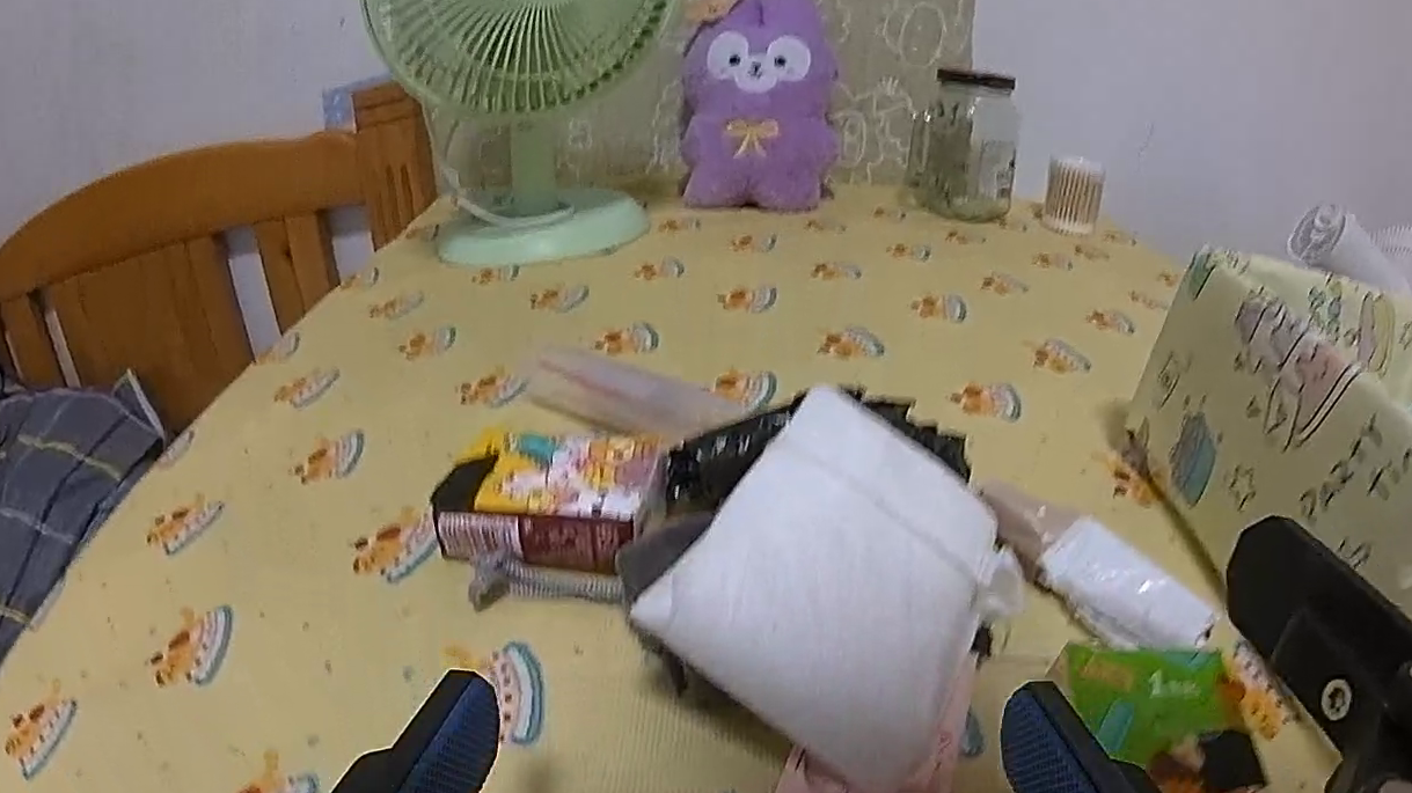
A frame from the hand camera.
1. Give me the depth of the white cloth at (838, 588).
I'd say 15.5 centimeters.
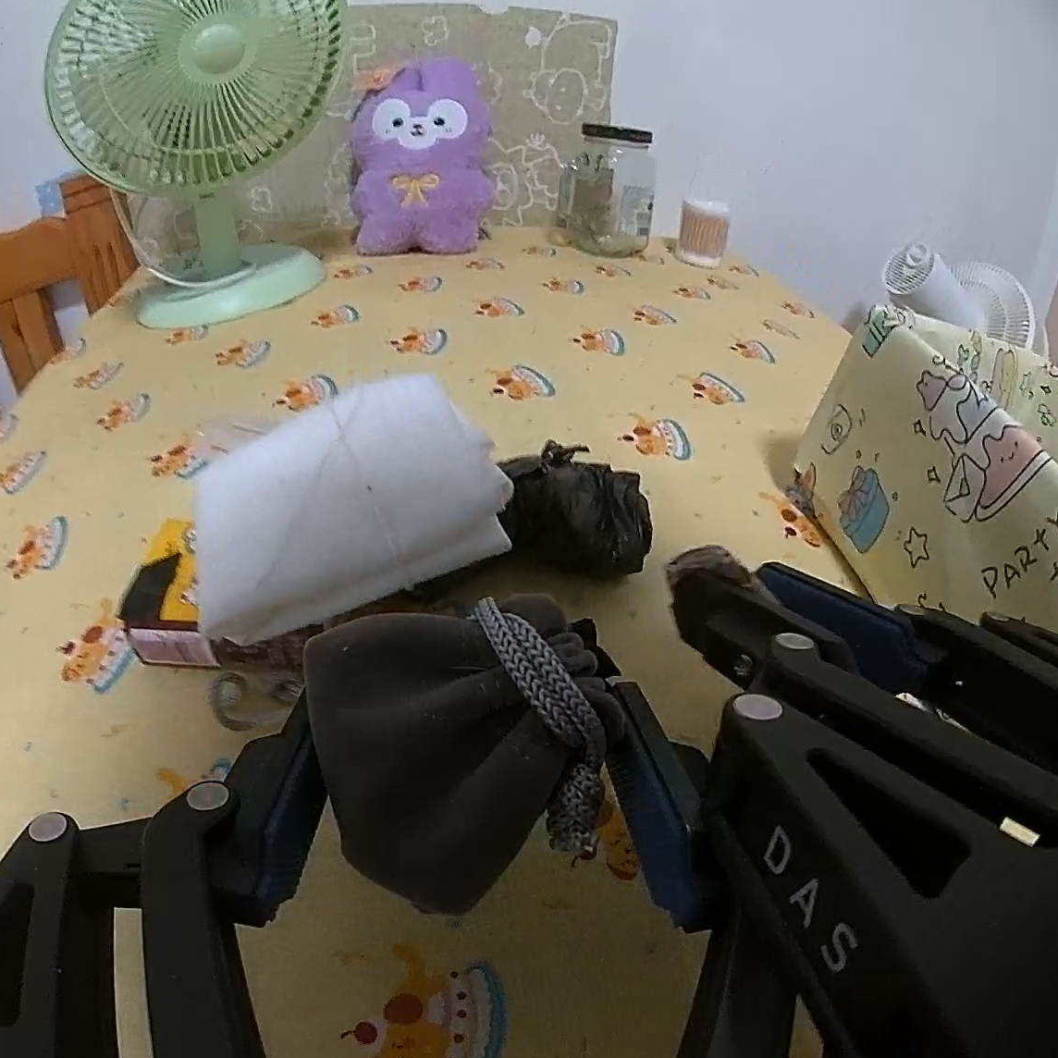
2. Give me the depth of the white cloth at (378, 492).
I'd say 14.9 centimeters.
